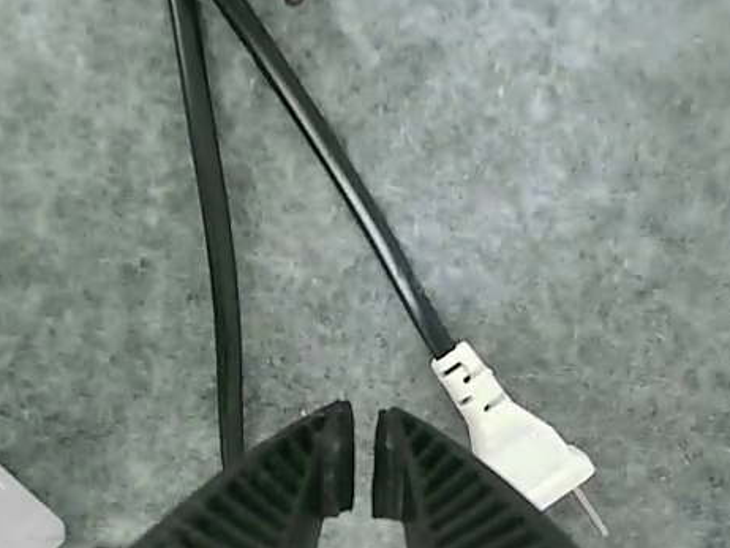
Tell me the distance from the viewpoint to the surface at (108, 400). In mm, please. 153 mm from the camera.
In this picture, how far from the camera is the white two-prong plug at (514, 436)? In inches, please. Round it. It's 6 in away.
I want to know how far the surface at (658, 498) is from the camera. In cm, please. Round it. Roughly 17 cm from the viewpoint.
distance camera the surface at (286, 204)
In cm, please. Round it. Roughly 15 cm.
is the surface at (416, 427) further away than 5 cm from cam yes
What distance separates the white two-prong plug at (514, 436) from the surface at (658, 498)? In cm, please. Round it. Estimated: 4 cm.
